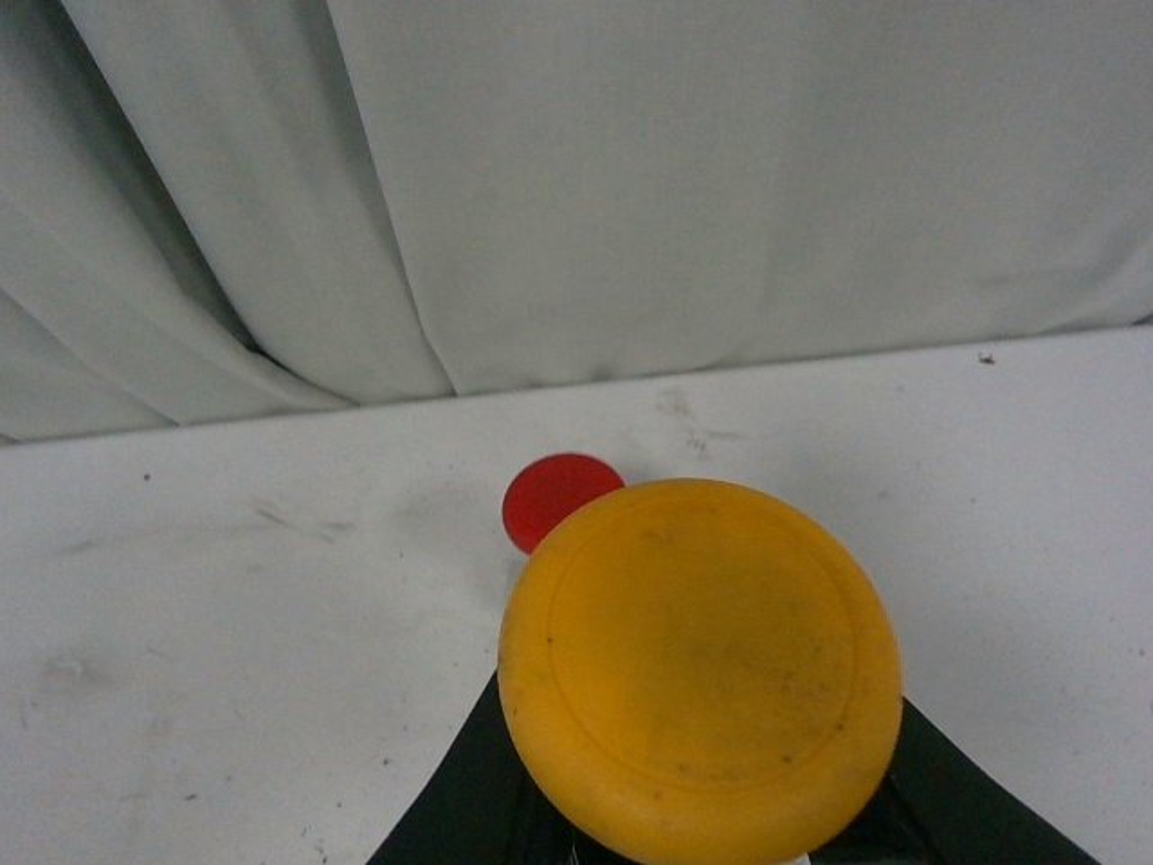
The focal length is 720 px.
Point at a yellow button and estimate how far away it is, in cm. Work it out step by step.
Location: (698, 671)
Edge pixels: (499, 672), (898, 672)
Apparent size = 898 − 499 = 399 px
Actual size ≈ 3.7 cm
Depth = focal length × actual size / apparent size = 720 × 3.7 / 399 = 6.7 cm
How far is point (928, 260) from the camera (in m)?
0.28
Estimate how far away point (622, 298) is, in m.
0.28
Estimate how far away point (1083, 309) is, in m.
0.31
